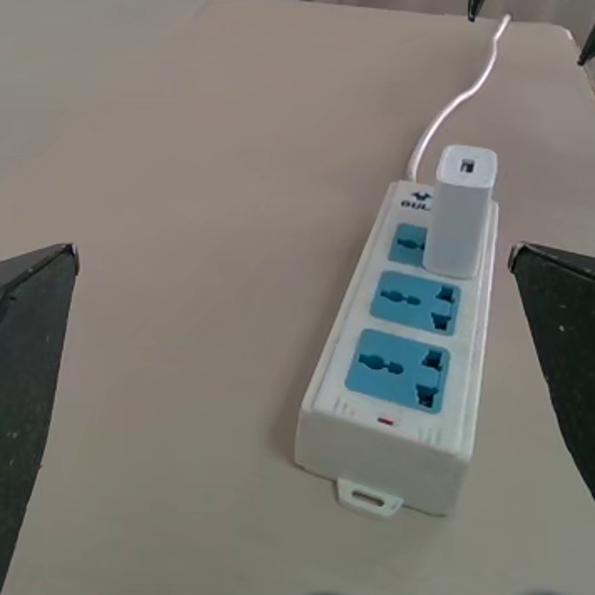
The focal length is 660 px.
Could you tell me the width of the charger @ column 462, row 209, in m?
Somewhere near 0.022 meters.
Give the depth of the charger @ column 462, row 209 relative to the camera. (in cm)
Roughly 27.1 centimeters from the viewpoint.
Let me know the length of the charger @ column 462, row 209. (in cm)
I'd put the charger @ column 462, row 209 at 5.7 centimeters.
